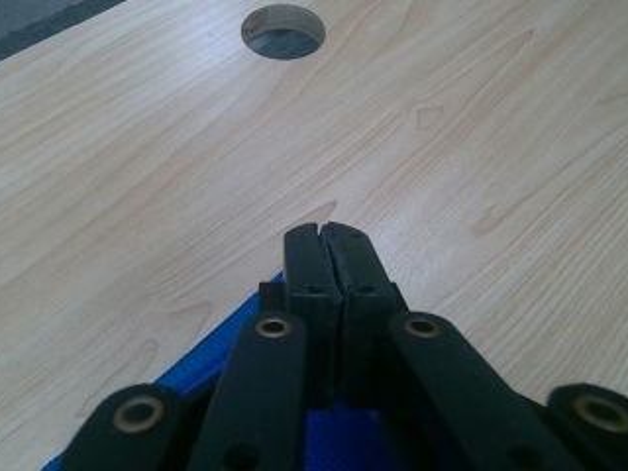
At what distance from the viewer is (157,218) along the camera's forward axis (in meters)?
0.18

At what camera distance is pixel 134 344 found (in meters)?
0.16

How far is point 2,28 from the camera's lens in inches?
41.38

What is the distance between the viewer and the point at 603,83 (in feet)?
0.81

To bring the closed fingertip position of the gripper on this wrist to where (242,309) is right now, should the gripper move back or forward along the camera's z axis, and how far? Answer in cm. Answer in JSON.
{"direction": "forward", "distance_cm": 5.2}

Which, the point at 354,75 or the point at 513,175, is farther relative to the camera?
the point at 354,75

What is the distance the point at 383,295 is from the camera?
0.274 feet

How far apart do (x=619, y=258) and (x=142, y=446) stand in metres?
0.21

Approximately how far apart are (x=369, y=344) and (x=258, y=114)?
0.16 metres

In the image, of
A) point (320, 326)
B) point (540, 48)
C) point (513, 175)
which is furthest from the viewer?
point (540, 48)

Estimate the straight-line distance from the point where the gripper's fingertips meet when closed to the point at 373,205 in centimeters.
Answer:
9.0

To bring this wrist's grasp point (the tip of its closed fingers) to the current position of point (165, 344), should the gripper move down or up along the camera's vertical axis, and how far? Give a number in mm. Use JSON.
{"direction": "down", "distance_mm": 34}

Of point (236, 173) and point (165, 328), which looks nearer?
point (165, 328)

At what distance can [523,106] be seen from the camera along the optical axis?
234mm

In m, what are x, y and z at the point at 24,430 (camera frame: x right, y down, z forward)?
(-0.102, 0.069, 0.141)

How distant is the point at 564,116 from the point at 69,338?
0.850 ft

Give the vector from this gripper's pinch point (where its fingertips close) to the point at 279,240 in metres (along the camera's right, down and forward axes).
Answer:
(-0.015, -0.005, 0.071)

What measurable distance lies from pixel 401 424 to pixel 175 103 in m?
0.20

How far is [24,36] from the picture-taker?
1.04 metres

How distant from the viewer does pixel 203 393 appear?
0.07 m

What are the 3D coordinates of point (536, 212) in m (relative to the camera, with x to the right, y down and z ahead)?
(0.101, -0.010, 0.203)

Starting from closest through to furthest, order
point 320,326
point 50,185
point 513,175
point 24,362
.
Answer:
1. point 320,326
2. point 24,362
3. point 50,185
4. point 513,175

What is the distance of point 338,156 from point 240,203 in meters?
0.05

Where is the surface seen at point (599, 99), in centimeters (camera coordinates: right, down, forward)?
(15.4, -7.4, 24.2)

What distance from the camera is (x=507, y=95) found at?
23.8 centimetres

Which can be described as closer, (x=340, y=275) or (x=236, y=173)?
(x=340, y=275)

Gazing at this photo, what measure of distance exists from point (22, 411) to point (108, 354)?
3.4cm
